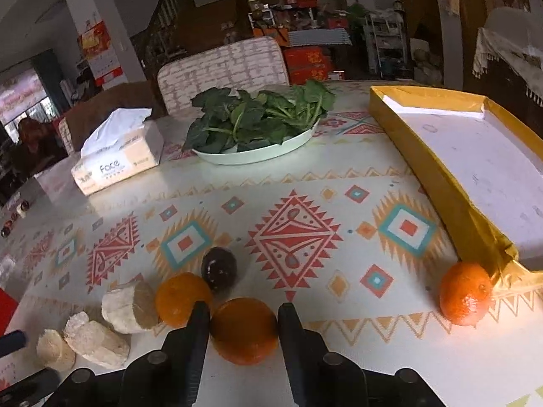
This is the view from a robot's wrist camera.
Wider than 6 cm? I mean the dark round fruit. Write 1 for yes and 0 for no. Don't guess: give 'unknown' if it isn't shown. 0
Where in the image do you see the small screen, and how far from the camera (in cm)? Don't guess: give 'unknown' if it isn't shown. unknown
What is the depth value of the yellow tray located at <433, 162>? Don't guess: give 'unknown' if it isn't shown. About 15.1 cm from the camera.
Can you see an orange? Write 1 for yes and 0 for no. 1
